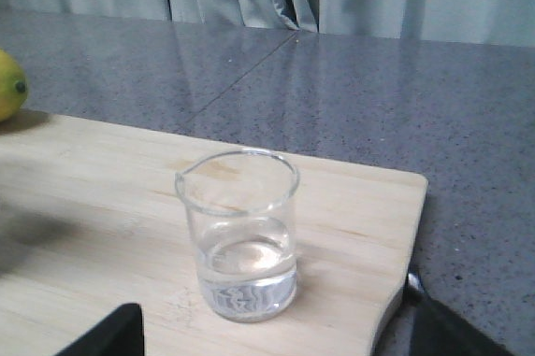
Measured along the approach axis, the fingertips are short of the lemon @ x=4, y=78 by 0.254 m.
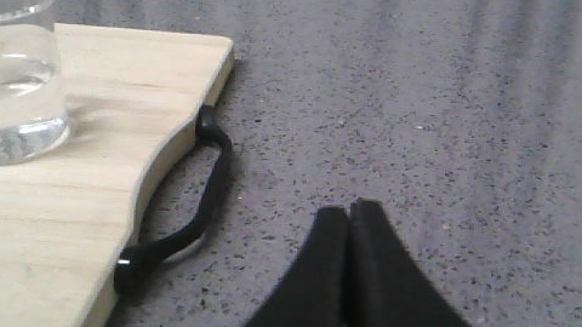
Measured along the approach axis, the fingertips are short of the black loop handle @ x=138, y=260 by 0.067 m.
